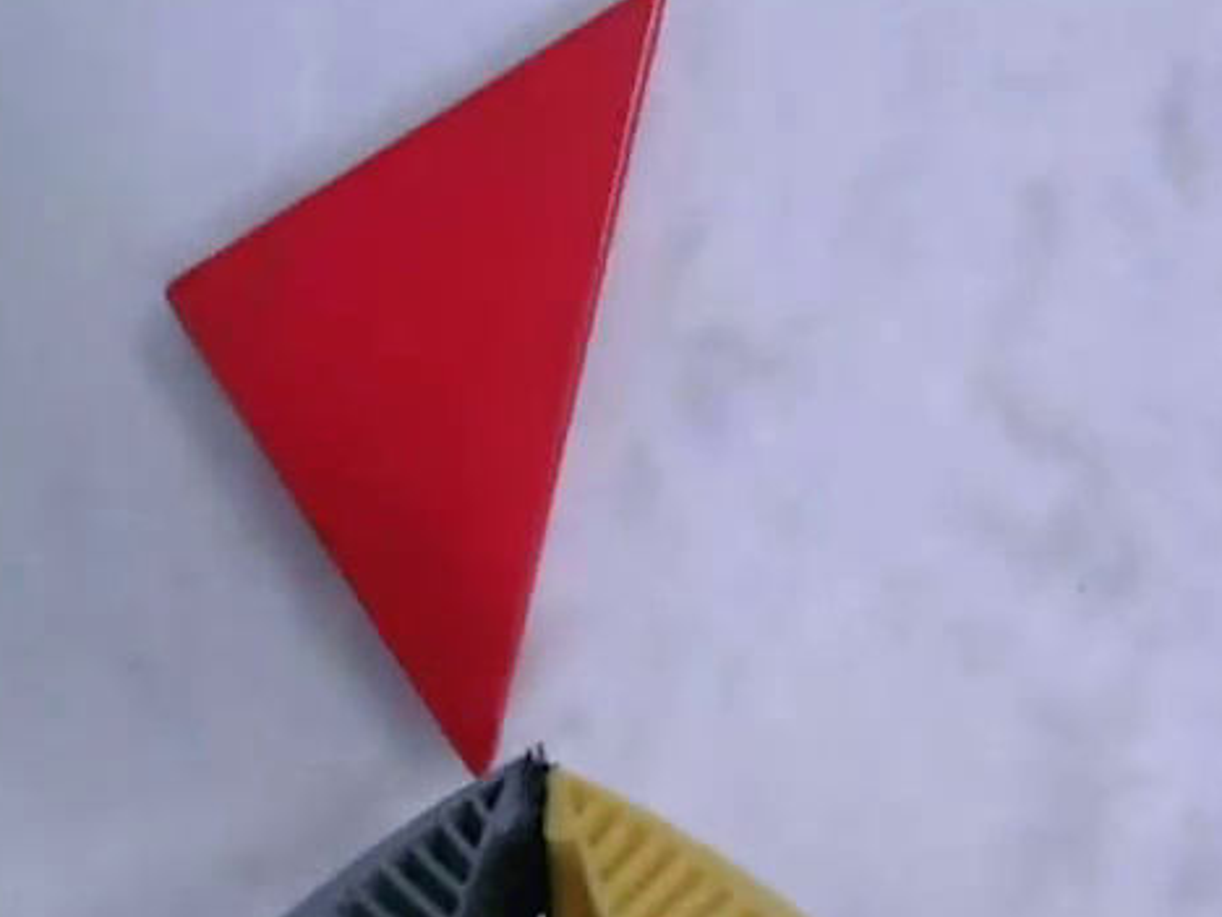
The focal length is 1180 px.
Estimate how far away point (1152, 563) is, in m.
0.141
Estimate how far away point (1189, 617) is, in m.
0.141
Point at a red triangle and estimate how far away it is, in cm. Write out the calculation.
Position in the image: (424, 359)
Endpoints: (168, 288), (581, 381)
Span in the image = √((581 − 168)² + (381 − 288)²) = 423 px
Physical span ≈ 5.0 cm
Depth = focal length × physical span / span in the image = 1180 × 5.0 / 423 = 13.9 cm
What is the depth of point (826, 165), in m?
0.141
